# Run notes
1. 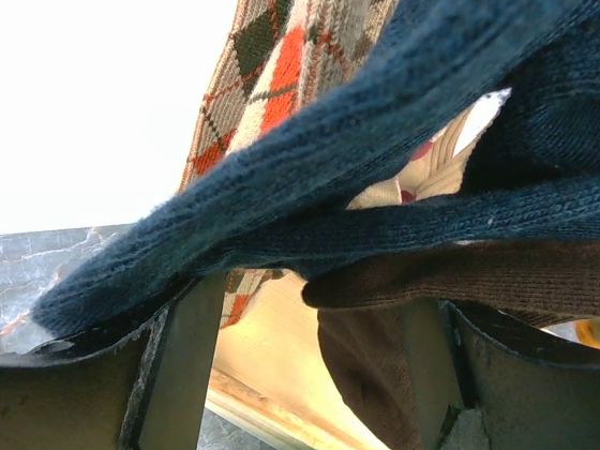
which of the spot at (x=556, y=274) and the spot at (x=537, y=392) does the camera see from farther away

spot at (x=556, y=274)

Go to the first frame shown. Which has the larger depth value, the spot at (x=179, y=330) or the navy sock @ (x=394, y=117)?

spot at (x=179, y=330)

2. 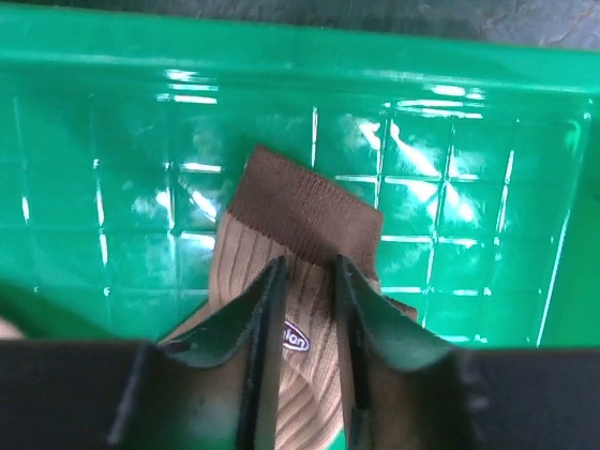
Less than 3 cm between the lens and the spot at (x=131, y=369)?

No

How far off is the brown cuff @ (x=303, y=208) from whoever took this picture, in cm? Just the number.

15.5

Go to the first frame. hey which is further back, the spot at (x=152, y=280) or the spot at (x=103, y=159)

spot at (x=103, y=159)

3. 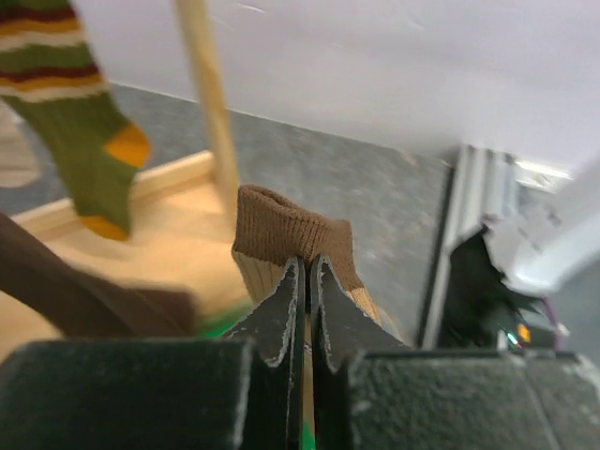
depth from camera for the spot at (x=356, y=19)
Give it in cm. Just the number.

56.9

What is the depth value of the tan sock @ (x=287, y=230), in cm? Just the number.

14.6

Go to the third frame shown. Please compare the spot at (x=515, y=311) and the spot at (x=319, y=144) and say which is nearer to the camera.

spot at (x=515, y=311)

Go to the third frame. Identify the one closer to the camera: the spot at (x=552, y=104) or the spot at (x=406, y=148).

spot at (x=552, y=104)

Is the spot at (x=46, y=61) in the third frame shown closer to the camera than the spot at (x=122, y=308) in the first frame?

No

